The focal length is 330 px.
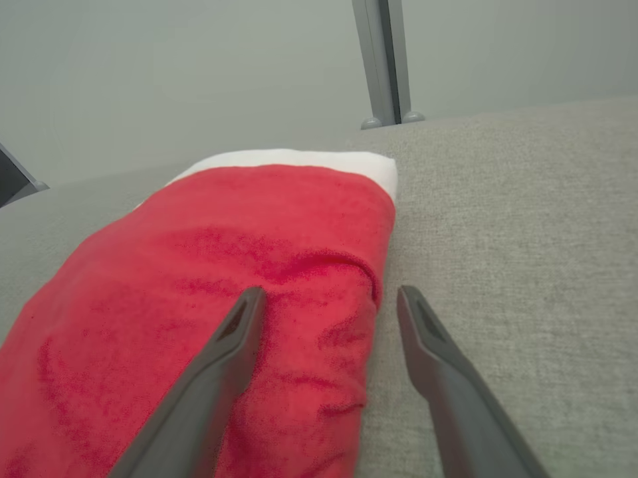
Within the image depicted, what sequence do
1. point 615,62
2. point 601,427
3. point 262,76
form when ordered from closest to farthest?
point 601,427
point 615,62
point 262,76

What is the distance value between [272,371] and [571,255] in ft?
0.401

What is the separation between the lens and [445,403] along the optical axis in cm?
6.6

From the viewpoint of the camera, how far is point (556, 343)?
0.334ft

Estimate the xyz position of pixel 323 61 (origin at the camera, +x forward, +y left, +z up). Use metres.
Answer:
(0.561, -0.008, 0.291)

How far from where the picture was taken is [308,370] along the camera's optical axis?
0.085 m

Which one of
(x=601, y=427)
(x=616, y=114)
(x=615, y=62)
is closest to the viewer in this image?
(x=601, y=427)

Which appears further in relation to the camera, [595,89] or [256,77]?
[256,77]

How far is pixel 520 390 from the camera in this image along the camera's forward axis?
95 millimetres

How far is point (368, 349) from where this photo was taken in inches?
3.91

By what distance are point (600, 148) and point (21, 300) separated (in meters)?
0.372

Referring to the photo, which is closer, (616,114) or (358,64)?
(616,114)

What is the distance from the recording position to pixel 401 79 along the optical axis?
551 mm

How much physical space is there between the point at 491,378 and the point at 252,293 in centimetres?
7.9

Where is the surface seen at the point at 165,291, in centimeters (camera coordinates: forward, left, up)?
(10.5, 5.0, -1.7)

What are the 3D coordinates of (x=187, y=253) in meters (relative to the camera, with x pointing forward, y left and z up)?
(0.114, 0.046, -0.005)

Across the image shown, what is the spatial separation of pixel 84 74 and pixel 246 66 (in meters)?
0.357

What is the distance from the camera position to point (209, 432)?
0.063 metres

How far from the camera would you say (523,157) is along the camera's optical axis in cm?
18.8

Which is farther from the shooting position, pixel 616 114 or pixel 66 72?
pixel 66 72

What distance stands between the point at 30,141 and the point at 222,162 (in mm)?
1003

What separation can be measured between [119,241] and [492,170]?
186mm

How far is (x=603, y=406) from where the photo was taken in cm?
8.5
